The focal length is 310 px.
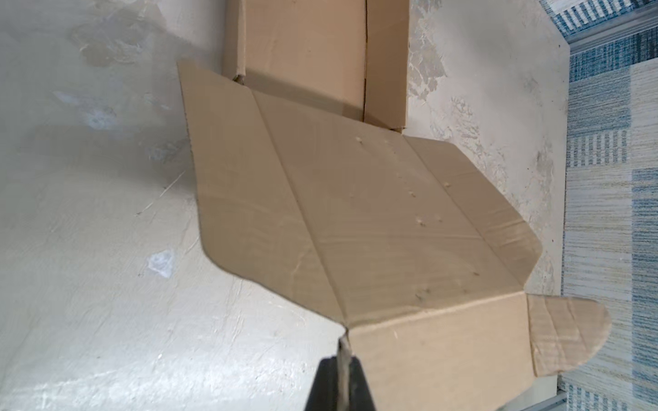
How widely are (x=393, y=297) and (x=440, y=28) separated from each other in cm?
39.0

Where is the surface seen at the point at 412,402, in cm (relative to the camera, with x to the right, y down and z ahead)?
(3.3, 7.2, 12.0)

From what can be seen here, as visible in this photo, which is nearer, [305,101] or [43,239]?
[43,239]

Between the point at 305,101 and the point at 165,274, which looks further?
the point at 305,101

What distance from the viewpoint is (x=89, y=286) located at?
0.623ft

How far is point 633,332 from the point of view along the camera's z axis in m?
0.560

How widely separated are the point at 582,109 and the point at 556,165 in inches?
7.32

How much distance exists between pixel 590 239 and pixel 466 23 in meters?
0.516

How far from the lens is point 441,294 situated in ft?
0.477

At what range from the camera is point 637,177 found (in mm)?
591

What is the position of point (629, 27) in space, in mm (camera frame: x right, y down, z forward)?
(643, -356, 626)

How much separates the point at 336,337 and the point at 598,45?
33.58 inches

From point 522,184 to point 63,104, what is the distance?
23.68 inches

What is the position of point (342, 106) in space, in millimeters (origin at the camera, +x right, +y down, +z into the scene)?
(12, -90, 295)

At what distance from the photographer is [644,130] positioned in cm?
59.4

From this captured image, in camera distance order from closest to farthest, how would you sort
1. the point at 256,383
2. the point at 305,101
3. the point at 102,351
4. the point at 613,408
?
the point at 102,351 → the point at 256,383 → the point at 305,101 → the point at 613,408

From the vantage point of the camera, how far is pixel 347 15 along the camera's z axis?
30.3cm

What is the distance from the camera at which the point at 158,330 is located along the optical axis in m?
0.210

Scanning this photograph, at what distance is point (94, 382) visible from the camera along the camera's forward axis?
0.625ft

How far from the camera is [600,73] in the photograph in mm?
667

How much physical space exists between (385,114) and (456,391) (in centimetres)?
22.2

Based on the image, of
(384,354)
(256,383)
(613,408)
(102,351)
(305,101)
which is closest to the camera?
(384,354)

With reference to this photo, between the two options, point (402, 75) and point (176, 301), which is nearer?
point (176, 301)
